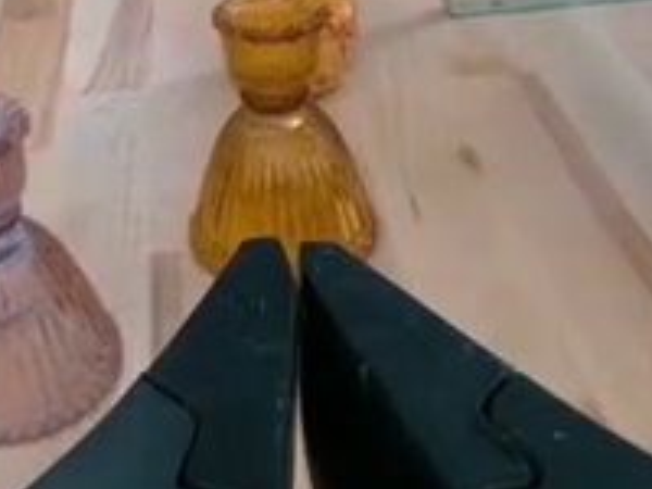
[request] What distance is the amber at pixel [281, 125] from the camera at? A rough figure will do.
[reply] about 370 millimeters
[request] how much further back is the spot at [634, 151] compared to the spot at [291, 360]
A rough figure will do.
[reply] about 360 millimeters
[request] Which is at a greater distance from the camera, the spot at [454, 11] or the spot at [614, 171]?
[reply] the spot at [454, 11]
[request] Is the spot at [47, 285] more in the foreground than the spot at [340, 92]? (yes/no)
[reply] yes
